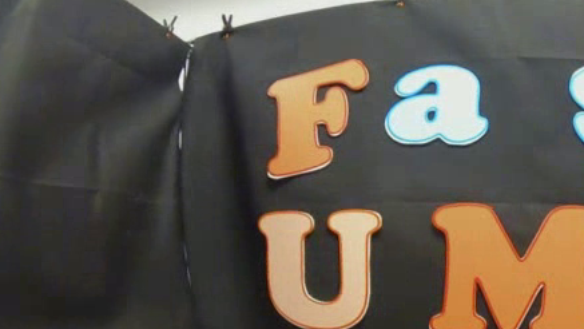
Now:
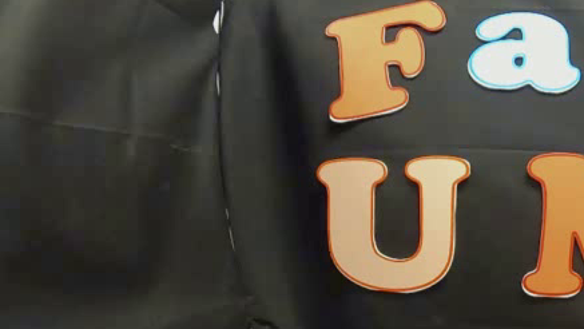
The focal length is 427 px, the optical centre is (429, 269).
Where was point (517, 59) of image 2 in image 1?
[430, 113]
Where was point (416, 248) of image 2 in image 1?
[338, 292]
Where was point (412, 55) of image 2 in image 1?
[337, 114]
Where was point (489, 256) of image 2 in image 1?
[401, 300]
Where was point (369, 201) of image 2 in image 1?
[300, 250]
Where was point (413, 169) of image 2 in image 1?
[334, 221]
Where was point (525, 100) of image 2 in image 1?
[436, 153]
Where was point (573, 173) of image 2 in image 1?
[475, 222]
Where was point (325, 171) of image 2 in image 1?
[264, 223]
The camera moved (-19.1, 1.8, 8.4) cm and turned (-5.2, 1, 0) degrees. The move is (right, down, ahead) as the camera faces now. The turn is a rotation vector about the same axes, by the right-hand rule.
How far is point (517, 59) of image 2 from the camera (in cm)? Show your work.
Match in image 1: (430, 113)
Lens distortion: too large to triangulate
Depth by eye ≈ 75.6 cm
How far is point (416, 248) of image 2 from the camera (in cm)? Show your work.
Match in image 1: (338, 292)
Lens distortion: small
With the camera's turn undone = (338, 292) rotated by (5.2, -1, 0) degrees = (330, 253)
Shift in x = 330 − 416 = -86 px
Pixels from centre = 330 − 429 = -99 px
Depth = (focal length × move right − pixels from centre × move ahead) ÷ shift = (427 × (-19.1) − (-99) × 8.4) ÷ (-86) = (-8155.7 − (-831.6)) ÷ (-86) = -7324.1 ÷ (-86) = 85.2 cm
